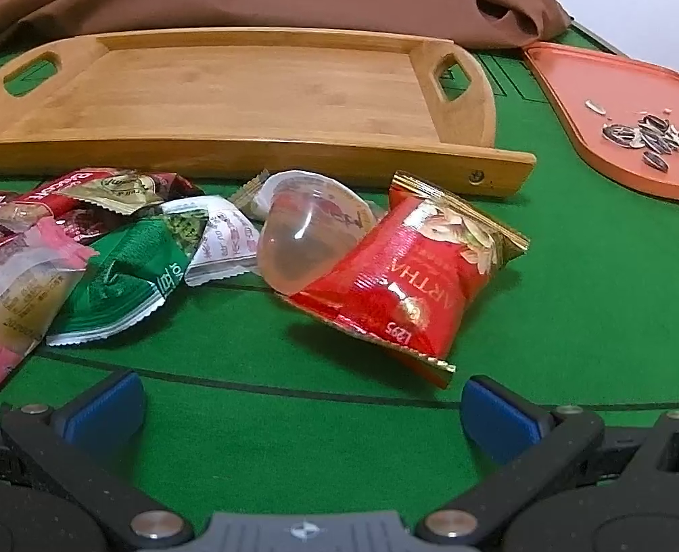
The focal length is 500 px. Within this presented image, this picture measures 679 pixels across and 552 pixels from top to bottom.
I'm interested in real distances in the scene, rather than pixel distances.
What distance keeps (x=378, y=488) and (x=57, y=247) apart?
0.135 m

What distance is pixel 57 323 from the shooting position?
0.531 feet

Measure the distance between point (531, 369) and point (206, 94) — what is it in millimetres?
281

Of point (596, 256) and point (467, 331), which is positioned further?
point (596, 256)

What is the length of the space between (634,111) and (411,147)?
303mm

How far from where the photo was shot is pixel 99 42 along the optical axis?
0.422 m

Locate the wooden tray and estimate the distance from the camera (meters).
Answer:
[205, 152], 0.244 meters

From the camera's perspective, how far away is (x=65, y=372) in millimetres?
158

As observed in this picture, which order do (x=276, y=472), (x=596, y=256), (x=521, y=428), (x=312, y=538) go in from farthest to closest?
(x=596, y=256) > (x=276, y=472) > (x=521, y=428) > (x=312, y=538)

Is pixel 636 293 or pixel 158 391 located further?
pixel 636 293

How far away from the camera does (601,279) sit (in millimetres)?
218

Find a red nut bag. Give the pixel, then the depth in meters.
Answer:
[408,274], 0.164 meters

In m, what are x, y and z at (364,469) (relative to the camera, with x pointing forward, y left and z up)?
(0.143, -0.008, -0.058)

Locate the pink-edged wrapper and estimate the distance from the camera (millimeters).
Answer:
(23, 302), 148 millimeters

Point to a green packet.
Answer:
(130, 281)

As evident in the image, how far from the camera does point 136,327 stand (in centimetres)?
17.7

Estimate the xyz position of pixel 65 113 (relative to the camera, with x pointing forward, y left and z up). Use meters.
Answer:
(0.310, 0.195, 0.116)

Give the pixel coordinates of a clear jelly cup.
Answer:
[306,239]

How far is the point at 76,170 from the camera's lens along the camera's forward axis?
0.252 meters

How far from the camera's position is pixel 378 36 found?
428 mm

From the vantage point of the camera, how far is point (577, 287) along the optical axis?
0.212 meters

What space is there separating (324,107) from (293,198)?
152mm
